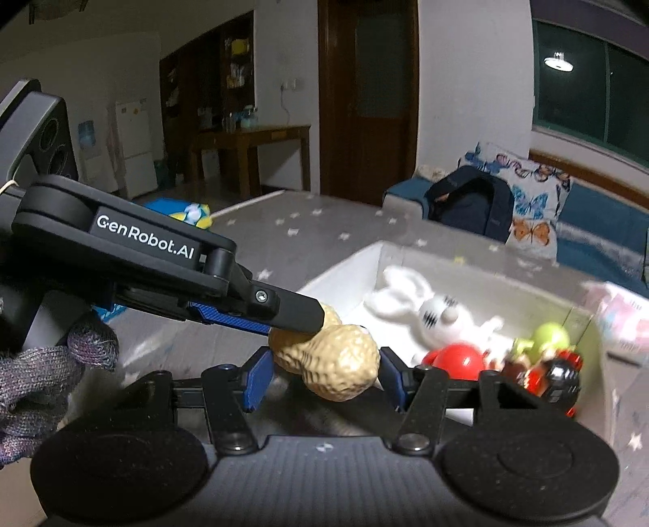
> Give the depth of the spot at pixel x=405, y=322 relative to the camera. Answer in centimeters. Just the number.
33.9
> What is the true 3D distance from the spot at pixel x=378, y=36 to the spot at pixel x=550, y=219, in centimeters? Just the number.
191.1
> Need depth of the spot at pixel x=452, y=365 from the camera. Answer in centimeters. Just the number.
23.3
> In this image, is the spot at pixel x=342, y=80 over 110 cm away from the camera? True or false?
true
